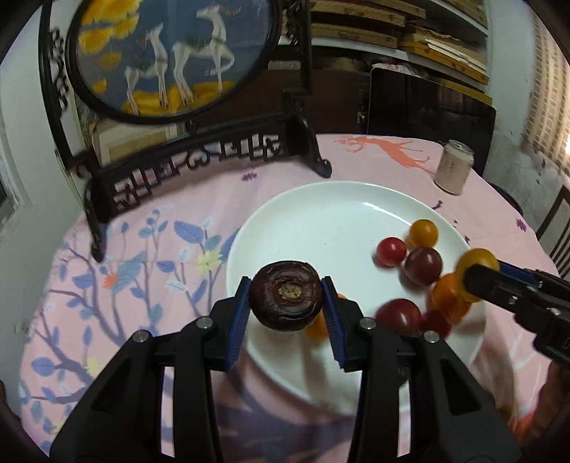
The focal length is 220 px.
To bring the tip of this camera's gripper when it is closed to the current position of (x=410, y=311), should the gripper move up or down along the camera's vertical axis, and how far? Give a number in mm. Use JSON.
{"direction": "down", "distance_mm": 27}

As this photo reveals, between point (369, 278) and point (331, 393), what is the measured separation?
119 millimetres

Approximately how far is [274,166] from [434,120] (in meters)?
1.135

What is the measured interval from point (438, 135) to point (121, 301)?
1487 millimetres

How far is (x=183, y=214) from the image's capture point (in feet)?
0.905

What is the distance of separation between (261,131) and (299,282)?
0.288 meters

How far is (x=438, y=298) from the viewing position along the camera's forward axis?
0.150 meters

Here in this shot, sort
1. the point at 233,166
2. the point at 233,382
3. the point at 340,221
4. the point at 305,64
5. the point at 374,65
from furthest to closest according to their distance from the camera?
the point at 374,65 → the point at 233,166 → the point at 305,64 → the point at 340,221 → the point at 233,382

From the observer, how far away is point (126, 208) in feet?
0.920

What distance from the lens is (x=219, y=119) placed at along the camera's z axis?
931 mm

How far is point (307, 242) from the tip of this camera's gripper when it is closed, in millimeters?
108

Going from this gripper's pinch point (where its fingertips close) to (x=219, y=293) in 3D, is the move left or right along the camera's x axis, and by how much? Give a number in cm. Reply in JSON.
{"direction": "left", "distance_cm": 6.0}

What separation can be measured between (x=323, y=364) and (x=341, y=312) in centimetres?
8.5

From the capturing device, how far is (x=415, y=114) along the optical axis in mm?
876

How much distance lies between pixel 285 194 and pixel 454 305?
0.690 ft

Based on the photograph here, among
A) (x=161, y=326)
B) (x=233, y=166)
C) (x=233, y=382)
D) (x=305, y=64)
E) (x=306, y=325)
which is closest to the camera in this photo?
(x=306, y=325)

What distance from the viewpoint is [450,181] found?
307mm

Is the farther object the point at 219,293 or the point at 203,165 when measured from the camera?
the point at 203,165

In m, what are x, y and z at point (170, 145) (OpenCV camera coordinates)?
(-0.162, -0.115, 0.266)

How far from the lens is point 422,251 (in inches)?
6.81

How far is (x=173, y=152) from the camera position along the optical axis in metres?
0.274

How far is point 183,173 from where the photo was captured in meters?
0.362

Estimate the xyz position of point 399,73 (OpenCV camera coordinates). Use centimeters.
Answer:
(53.4, -71.1, 72.9)

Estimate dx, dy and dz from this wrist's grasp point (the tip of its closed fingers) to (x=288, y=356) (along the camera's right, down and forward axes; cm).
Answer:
(0.3, 6.2, 1.1)

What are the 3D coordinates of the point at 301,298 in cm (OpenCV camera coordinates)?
(0.8, 3.6, 10.4)

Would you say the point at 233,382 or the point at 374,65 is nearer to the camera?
the point at 233,382

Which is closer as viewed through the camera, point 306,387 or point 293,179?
point 306,387
